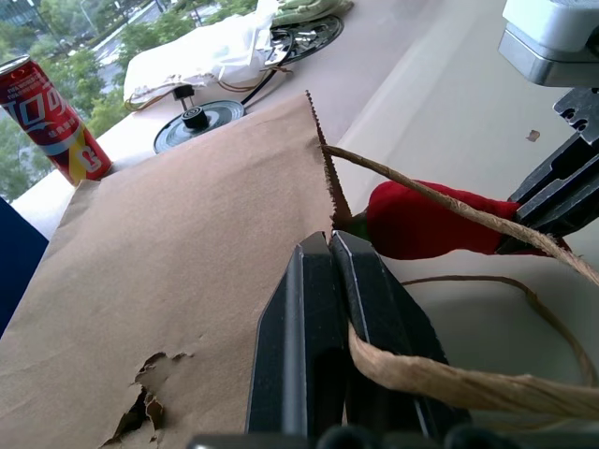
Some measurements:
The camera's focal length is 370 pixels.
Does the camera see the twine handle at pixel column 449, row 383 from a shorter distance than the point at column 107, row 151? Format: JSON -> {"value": true}
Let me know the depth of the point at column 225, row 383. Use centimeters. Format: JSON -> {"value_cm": 10.1}
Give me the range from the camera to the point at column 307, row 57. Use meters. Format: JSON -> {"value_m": 0.506}
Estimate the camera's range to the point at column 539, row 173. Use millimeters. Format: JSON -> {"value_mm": 182}
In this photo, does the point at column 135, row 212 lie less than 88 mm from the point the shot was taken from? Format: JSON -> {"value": false}
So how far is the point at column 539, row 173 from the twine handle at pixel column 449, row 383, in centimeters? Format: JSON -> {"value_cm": 16.3}
